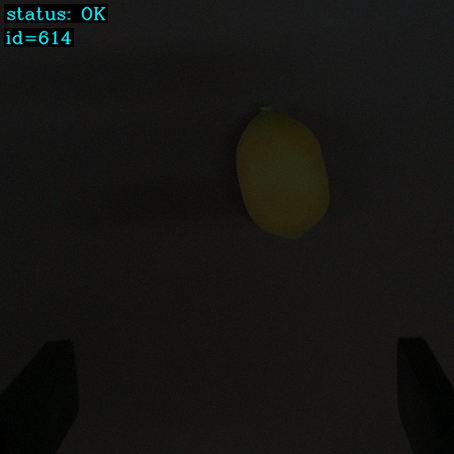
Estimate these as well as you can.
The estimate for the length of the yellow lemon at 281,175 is 0.09 meters.
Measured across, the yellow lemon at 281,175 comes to 0.06 meters.
